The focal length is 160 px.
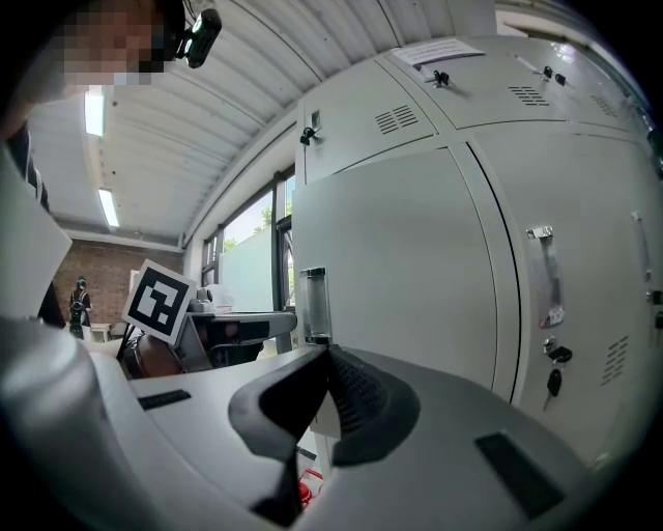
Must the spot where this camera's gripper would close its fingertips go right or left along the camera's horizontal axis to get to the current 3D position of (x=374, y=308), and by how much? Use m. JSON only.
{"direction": "right", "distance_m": 0.063}

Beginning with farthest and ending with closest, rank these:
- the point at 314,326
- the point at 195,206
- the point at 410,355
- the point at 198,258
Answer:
1. the point at 198,258
2. the point at 195,206
3. the point at 314,326
4. the point at 410,355

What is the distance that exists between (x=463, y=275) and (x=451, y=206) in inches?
3.30

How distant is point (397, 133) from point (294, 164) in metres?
1.658

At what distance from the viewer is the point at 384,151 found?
0.700 ft

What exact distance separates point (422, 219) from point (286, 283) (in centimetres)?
134.3

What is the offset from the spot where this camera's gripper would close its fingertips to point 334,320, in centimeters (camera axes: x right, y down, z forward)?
(1.1, 2.3, 10.8)

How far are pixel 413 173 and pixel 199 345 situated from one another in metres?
0.322

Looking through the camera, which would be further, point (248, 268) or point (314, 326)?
point (248, 268)

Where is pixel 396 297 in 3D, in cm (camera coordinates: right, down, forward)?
(8.0, 3.7, 18.2)

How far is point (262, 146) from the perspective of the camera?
129.9 cm

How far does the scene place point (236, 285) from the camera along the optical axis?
6.265 feet

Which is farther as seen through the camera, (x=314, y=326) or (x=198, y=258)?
(x=198, y=258)

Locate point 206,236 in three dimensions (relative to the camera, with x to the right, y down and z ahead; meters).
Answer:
(-2.646, -0.643, 2.774)

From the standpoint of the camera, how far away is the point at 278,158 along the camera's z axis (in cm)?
138.8

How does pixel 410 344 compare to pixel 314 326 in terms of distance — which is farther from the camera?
pixel 314 326

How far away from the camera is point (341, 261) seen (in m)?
0.226

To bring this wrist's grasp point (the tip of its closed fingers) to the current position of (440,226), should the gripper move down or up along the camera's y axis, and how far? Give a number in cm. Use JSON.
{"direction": "up", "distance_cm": 10.2}

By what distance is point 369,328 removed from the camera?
0.191m

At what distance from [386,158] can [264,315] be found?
11.34 inches

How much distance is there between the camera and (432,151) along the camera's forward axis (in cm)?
17.1

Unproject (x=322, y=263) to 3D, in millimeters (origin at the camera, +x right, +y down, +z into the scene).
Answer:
(-13, -5, 237)

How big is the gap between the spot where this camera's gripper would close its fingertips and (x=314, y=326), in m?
0.115

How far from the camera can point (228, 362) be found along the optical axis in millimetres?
156

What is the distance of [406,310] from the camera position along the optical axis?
17.2 centimetres

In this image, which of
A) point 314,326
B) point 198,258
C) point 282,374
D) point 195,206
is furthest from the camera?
point 198,258

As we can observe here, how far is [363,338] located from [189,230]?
3.974m
